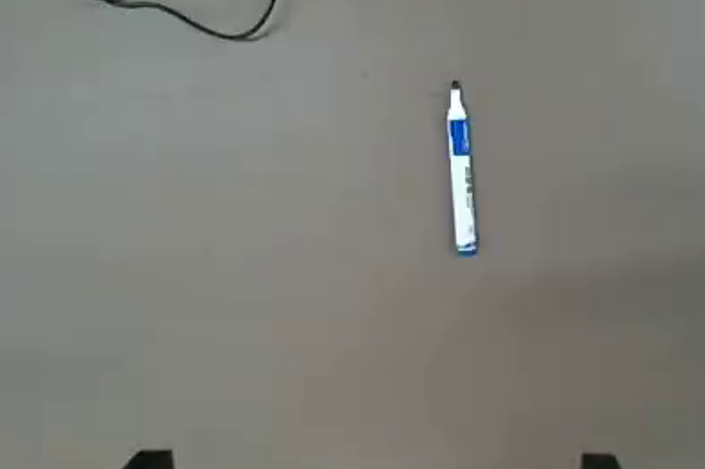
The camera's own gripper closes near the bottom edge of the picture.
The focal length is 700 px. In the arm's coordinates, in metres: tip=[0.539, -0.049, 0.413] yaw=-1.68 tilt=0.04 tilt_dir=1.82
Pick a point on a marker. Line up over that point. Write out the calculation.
Marker: at (457, 113)
Going straight down, the gripper lands at: (435, 230)
Offset right in the picture ≈ 0.017 m
Offset up in the picture ≈ 0.092 m
Picture right, in the arm's axes = (cos(yaw), sin(yaw)) = (cos(-1.68), sin(-1.68)) = (-0.109, -0.994)
Picture up, in the arm's axes = (-sin(yaw), cos(yaw)) = (0.994, -0.109)
Move = offset right × picture right + offset up × picture up = 0.017 × (-0.109, -0.994) + 0.092 × (0.994, -0.109) = (0.090, -0.027) m
New position = tip + move = (0.539, -0.049) + (0.090, -0.027) = (0.629, -0.076) m
Distance to move = √(0.090² + (-0.027)²) = 0.094 m
Lined up before moving (within 0.02 m)? 0.094 ≥ 0.02, so no
